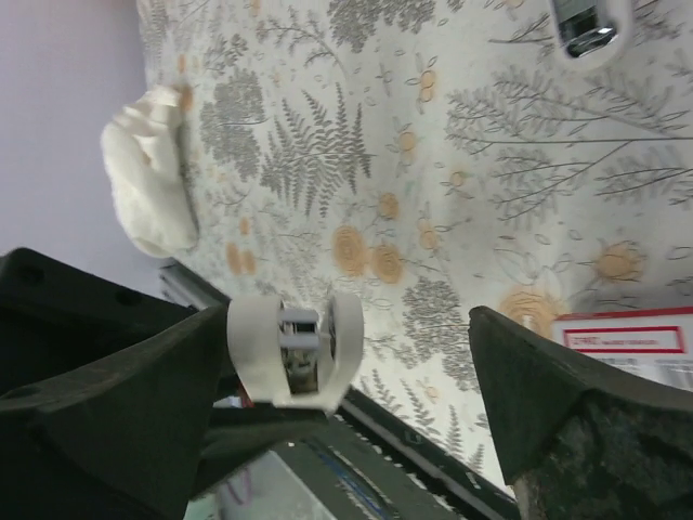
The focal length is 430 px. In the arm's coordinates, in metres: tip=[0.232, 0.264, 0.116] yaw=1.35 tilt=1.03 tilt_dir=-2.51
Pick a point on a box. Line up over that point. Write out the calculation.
Box: pixel (648, 343)
Spot straight below the gripper: (348, 317)
Gap right in the picture ≈ 0.067 m
Gap up in the picture ≈ -0.014 m
Picture right, in the arm's axes = (cos(yaw), sin(yaw)) = (cos(1.35), sin(1.35)) = (0.219, 0.976)
Picture up, in the arm's axes = (-sin(yaw), cos(yaw)) = (-0.976, 0.219)
Move = gap right × picture right + gap up × picture up = 0.067 × (0.219, 0.976) + (-0.014) × (-0.976, 0.219) = (0.028, 0.062) m
Goal = tip + move = (0.232, 0.264) + (0.028, 0.062) = (0.260, 0.326) m
Length of the move = √(0.028² + 0.062²) = 0.068 m
Lined up before the move (within 0.02 m)? 0.068 ≥ 0.02, so no
